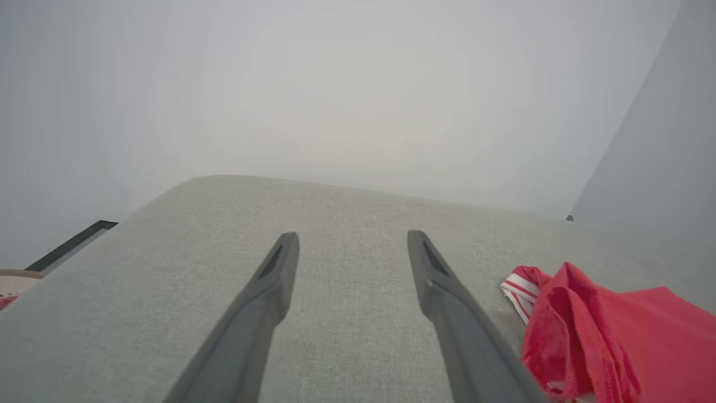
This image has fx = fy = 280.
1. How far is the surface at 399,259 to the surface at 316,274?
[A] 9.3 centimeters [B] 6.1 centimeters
A
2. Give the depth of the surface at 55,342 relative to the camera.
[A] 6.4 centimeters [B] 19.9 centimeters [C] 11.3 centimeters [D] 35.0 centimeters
B
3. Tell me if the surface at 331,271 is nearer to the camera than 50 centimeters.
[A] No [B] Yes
B
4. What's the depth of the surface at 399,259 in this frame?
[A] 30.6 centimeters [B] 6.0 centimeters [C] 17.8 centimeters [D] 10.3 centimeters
A
